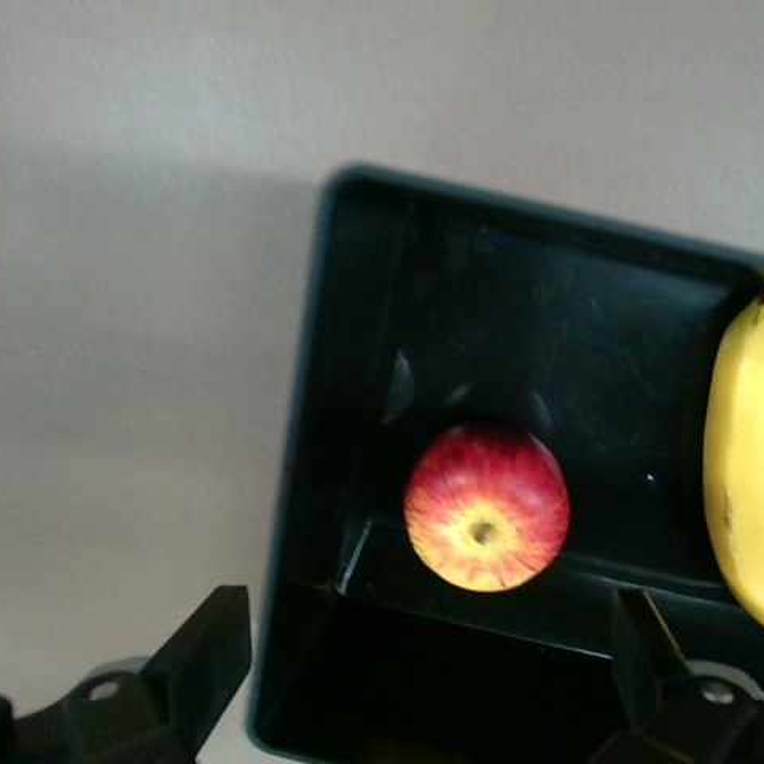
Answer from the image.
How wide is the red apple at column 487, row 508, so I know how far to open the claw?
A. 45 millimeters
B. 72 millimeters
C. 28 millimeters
B

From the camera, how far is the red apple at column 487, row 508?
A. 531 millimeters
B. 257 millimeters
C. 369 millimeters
B

